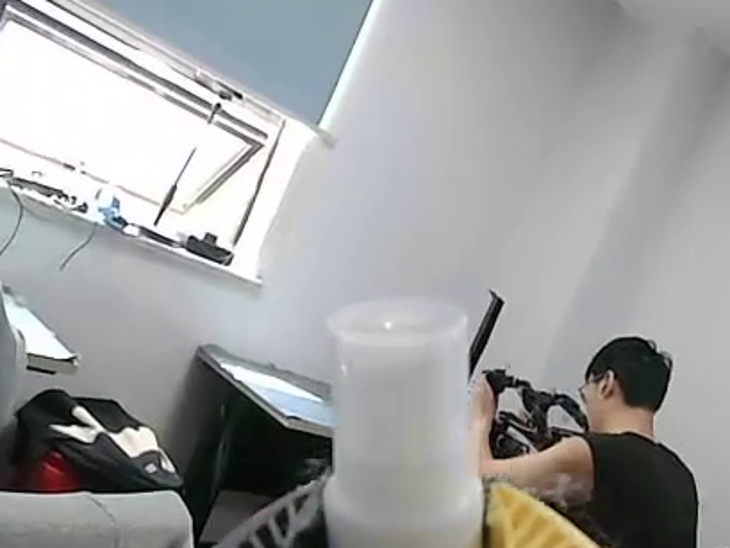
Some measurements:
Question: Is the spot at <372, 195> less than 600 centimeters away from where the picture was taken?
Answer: Yep

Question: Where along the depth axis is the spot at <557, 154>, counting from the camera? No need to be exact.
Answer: 328 centimeters

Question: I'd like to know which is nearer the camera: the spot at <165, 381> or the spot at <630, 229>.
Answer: The spot at <165, 381>

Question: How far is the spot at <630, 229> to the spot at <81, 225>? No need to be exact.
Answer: 194 centimeters

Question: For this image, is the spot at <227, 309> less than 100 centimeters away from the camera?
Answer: Nope

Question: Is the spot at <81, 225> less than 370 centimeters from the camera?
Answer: Yep

